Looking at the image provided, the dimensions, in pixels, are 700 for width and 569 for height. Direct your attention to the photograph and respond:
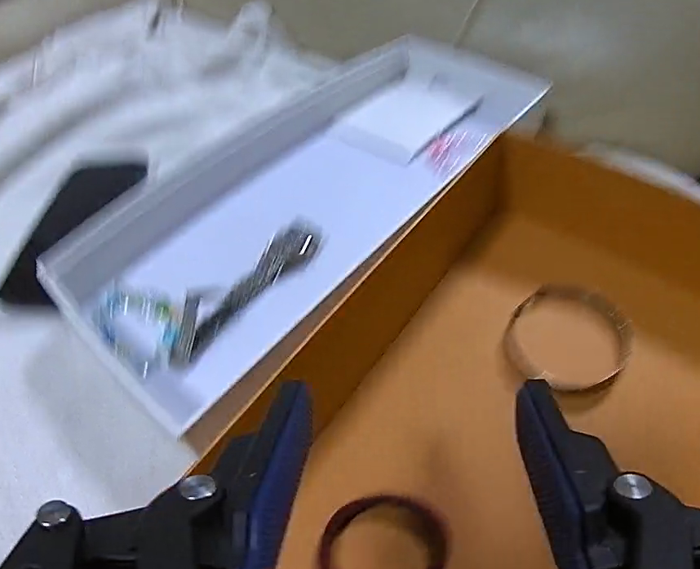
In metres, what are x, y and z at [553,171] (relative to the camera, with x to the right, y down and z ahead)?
(0.111, -0.062, 0.255)

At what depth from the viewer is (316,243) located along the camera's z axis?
27.5 centimetres

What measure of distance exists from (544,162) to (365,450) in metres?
0.177

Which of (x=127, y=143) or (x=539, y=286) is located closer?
(x=539, y=286)

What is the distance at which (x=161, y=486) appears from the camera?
20.2cm

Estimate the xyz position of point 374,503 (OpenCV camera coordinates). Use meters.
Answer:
(0.008, 0.086, 0.185)

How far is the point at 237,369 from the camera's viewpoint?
22.8 centimetres

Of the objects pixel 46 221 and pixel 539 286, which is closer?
pixel 539 286

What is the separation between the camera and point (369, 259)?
20.6cm

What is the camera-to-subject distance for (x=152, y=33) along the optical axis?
0.548 meters

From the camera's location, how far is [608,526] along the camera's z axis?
68mm

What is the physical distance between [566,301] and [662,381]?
66 millimetres

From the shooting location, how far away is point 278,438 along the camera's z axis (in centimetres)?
9.7

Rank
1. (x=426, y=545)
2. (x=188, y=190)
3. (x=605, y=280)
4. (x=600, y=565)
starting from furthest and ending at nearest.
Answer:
(x=188, y=190) → (x=605, y=280) → (x=426, y=545) → (x=600, y=565)

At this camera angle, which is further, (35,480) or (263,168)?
(263,168)

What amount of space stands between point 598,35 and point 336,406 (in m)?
0.353

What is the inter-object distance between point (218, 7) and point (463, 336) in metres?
0.543

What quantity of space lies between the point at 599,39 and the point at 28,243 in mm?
460

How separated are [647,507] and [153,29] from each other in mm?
685

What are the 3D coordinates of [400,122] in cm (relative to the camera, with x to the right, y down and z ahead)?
(3.6, -12.1, 36.2)

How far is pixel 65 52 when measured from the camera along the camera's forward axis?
0.493m

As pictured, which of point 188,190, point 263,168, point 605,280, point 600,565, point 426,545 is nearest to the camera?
point 600,565

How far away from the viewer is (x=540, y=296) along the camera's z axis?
9.60 inches
